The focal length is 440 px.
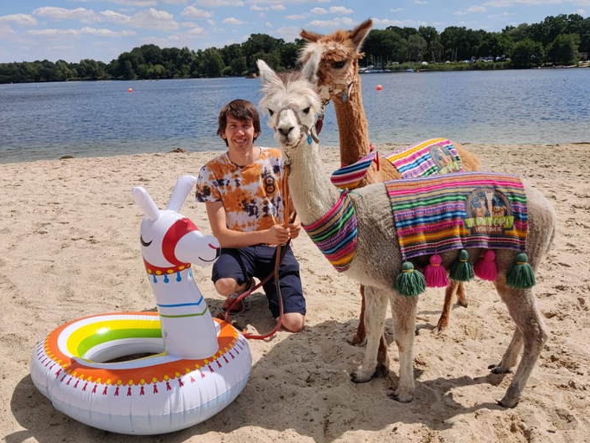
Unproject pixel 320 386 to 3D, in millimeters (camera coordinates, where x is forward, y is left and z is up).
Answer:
(3008, -170, -1115)

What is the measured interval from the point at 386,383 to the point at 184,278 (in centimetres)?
156

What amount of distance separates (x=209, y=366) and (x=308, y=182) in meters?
1.21

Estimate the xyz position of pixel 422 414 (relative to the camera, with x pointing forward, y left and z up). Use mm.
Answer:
(2727, -785, -1180)

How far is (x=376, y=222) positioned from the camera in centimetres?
258

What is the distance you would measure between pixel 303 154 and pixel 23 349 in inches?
104

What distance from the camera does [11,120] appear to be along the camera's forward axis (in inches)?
1044

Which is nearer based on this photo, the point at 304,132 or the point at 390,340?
the point at 304,132

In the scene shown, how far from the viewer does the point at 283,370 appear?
3.16 metres

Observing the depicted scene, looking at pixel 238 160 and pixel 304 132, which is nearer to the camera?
pixel 304 132

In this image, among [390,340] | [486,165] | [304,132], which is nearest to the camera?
[304,132]

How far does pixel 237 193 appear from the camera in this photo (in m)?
3.75

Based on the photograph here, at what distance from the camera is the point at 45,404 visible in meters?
2.77

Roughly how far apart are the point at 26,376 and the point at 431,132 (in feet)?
52.4

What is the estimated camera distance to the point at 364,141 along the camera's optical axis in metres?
3.27

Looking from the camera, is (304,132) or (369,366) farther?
(369,366)

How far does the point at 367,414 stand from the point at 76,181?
7704 millimetres

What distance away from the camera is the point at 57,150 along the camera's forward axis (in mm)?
15860

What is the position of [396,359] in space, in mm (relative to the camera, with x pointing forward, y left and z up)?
(3346, -762, -1038)

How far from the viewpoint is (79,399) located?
241 cm

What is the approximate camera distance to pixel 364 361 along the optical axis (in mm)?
3084

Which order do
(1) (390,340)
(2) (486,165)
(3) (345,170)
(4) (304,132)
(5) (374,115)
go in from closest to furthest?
(4) (304,132)
(3) (345,170)
(1) (390,340)
(2) (486,165)
(5) (374,115)

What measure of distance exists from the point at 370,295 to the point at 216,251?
116 cm
